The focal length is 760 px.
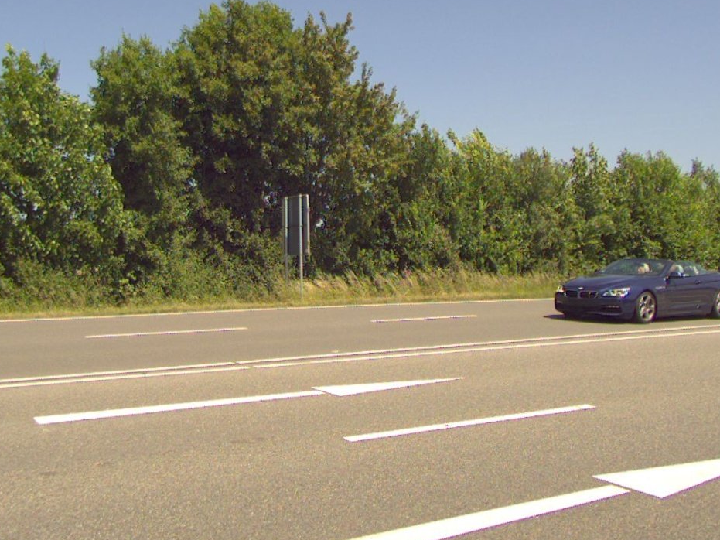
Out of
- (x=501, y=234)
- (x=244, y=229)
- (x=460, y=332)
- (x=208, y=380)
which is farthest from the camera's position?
(x=501, y=234)

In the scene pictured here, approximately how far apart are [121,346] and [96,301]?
8.26 metres

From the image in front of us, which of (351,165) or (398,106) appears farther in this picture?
(398,106)

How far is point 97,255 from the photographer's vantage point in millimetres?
21122

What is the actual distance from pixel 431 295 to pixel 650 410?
15133 millimetres

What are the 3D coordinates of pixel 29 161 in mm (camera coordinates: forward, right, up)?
(19520, -8930, 2821)

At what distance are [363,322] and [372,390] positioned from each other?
250 inches

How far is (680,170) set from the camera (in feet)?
145

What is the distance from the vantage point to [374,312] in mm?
16564

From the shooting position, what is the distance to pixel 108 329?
12.3 meters

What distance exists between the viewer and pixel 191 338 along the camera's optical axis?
11583 mm

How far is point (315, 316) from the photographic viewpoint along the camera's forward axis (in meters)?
15.4

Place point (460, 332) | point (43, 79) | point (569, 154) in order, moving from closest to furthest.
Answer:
1. point (460, 332)
2. point (43, 79)
3. point (569, 154)

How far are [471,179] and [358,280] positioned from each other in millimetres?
7402

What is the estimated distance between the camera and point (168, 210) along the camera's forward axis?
73.4 ft

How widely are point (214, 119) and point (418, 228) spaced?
9.01 meters

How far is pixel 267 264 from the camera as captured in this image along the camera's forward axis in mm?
23547

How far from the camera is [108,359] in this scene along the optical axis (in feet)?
30.9

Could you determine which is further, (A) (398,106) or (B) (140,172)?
(A) (398,106)

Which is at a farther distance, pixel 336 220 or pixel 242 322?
pixel 336 220

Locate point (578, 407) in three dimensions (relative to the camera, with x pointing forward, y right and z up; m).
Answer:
(7.48, 1.98, -1.22)

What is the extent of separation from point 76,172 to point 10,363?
42.7 ft

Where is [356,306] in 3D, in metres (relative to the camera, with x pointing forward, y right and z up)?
(17.79, -0.13, -0.82)
